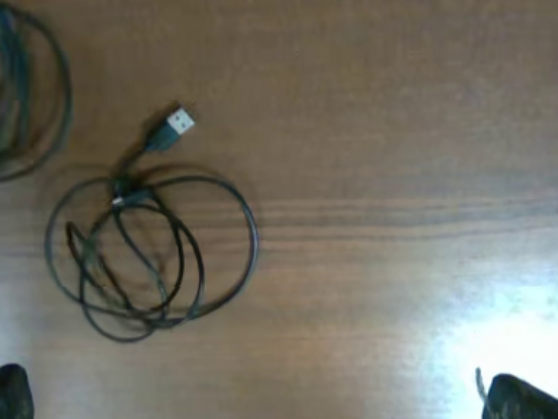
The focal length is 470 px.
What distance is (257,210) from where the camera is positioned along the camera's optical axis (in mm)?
311

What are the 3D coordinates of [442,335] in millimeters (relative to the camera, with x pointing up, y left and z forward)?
(-88, -113, 329)

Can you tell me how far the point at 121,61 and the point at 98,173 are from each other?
74mm

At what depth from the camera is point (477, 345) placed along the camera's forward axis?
0.330 meters

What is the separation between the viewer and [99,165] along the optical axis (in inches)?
12.15

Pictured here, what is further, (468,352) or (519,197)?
(468,352)

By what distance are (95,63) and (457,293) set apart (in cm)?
27.9

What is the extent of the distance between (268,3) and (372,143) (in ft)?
0.341

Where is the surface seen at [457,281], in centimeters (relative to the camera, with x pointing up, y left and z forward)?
(-4.8, -11.9, 31.8)

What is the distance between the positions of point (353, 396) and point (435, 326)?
0.261 feet

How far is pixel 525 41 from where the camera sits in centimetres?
27.8

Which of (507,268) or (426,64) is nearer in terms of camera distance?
(426,64)

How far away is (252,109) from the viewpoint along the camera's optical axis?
0.967 feet

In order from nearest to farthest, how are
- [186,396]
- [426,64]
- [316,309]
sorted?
[426,64]
[316,309]
[186,396]

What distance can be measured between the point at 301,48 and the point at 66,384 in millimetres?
302

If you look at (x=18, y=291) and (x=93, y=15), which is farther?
(x=18, y=291)

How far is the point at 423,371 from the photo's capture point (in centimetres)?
33.8

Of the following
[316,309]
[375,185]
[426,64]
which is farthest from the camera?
[316,309]

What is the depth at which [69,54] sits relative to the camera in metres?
0.291

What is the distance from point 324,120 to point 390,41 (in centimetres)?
5.8

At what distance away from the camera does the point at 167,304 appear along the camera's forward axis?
1.091 feet

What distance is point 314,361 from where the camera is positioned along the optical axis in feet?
1.115

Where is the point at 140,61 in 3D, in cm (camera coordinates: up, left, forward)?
(9.1, 8.6, 29.0)
